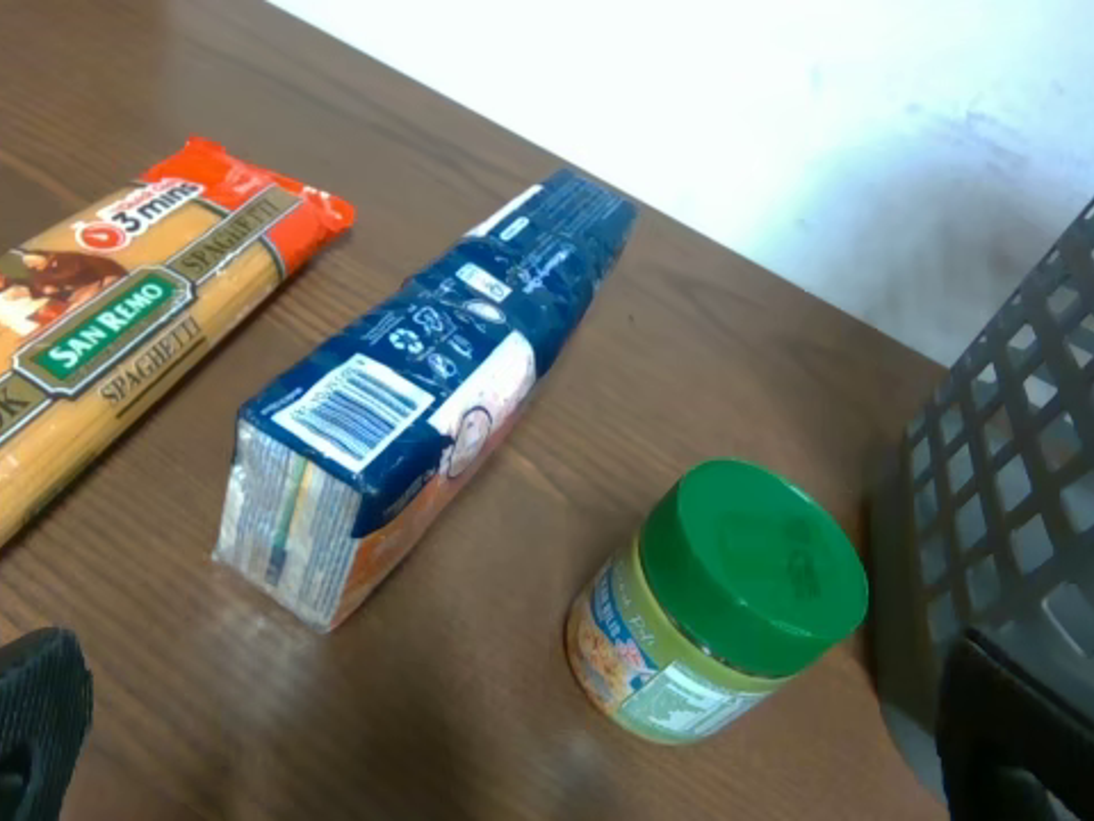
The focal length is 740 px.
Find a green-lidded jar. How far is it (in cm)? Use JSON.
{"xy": [709, 612], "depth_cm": 21.5}
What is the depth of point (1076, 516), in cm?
24.0
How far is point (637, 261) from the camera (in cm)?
51.7
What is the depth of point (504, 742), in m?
0.24
